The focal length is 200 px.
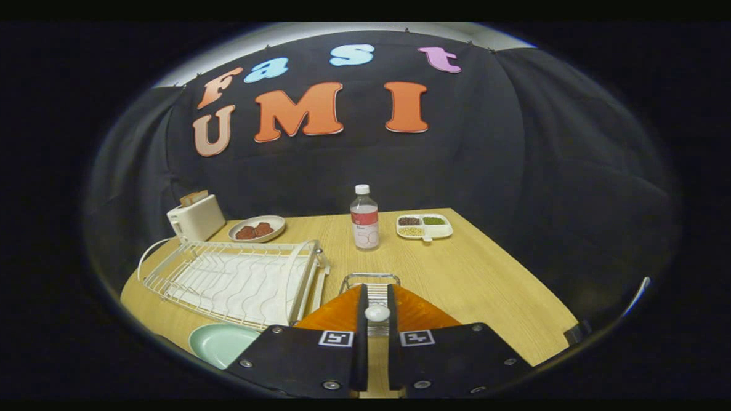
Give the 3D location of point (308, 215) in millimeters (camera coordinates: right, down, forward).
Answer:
(-223, 43, 764)

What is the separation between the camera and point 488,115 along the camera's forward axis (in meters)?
0.608

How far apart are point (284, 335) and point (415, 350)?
55 mm

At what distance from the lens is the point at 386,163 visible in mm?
703

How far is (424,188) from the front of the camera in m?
0.738

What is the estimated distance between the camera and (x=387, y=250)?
18.09 inches

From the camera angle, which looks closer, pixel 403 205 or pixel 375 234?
pixel 375 234

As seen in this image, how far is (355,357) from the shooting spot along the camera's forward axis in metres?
0.057

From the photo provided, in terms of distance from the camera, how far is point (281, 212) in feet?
2.503

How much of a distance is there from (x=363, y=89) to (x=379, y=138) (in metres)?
0.225

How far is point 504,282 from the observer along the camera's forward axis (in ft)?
0.973

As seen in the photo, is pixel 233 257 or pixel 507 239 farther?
pixel 507 239

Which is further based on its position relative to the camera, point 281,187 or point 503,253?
point 281,187

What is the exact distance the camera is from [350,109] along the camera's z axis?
63.7 centimetres

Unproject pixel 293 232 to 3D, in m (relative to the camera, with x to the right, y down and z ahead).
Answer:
(-0.221, 0.091, 0.584)

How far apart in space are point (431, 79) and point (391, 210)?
621 mm

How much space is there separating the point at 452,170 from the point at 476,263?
46.2 centimetres

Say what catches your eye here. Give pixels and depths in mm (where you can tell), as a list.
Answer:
- tabletop (464, 278): 331 mm
- plate (221, 344)
- spoon (377, 313): 98 mm
- wire basket (370, 283)
- white dish rack (236, 283): 329 mm
